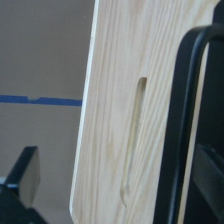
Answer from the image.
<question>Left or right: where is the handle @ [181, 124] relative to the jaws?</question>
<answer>right</answer>
